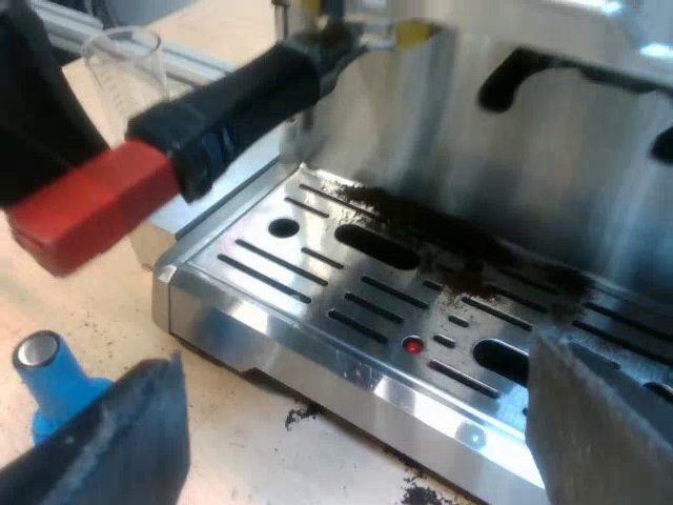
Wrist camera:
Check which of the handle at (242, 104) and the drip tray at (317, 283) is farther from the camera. the drip tray
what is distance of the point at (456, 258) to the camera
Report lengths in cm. around 36.9 cm
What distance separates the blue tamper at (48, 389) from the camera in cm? around 31.2 cm
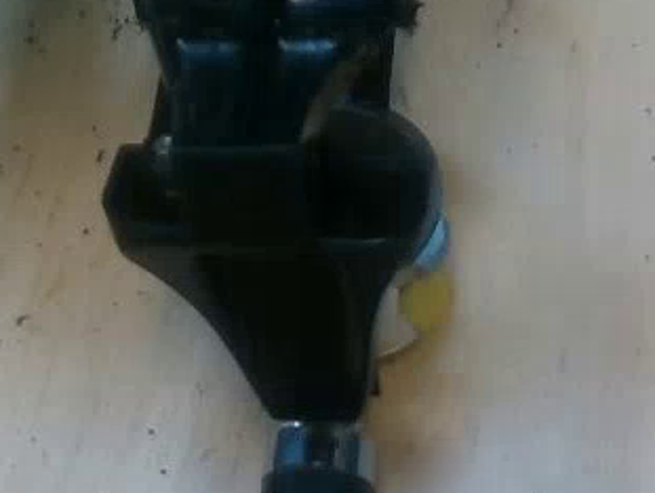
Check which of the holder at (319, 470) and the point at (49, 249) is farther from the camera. the point at (49, 249)
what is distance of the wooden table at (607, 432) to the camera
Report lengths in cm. around 29.8 cm
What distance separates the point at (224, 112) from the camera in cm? around 21.0 cm
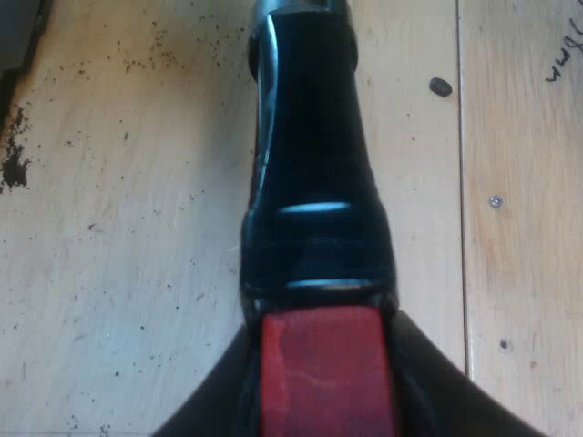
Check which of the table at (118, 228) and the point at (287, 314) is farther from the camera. the table at (118, 228)
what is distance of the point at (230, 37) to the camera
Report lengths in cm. around 31.8 cm
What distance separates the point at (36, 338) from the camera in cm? around 25.5 cm
